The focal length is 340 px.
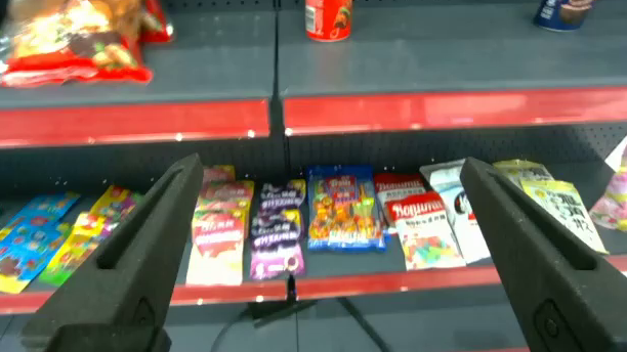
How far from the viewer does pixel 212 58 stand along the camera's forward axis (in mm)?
461

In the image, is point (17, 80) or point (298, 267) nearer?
point (17, 80)

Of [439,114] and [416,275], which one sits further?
[416,275]

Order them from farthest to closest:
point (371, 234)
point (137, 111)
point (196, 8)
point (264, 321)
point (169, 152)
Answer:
point (264, 321) → point (169, 152) → point (371, 234) → point (196, 8) → point (137, 111)

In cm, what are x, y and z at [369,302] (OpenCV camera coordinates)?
(17.2, 39.0, 101.8)

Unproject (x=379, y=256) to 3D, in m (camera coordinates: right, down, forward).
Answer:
(0.137, 0.168, 0.692)

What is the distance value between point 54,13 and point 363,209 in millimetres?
608

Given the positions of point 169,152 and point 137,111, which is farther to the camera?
point 169,152

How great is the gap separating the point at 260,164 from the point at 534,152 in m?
0.71

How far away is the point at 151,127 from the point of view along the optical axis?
38.9 cm

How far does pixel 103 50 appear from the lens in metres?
0.41

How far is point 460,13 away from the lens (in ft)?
1.89

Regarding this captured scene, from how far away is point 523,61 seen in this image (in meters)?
0.44

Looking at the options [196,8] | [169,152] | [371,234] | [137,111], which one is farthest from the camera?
[169,152]

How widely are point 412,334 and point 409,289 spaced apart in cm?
37.0

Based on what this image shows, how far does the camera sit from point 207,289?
0.65 m

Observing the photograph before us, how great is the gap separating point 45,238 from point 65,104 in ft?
1.83

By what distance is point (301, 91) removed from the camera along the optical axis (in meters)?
0.38

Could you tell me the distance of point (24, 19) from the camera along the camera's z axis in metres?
0.42

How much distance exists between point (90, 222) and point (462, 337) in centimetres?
103.7

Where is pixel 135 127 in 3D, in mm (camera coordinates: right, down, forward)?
(-209, -57, 390)

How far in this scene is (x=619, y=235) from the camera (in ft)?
2.41

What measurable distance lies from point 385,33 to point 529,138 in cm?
55.9
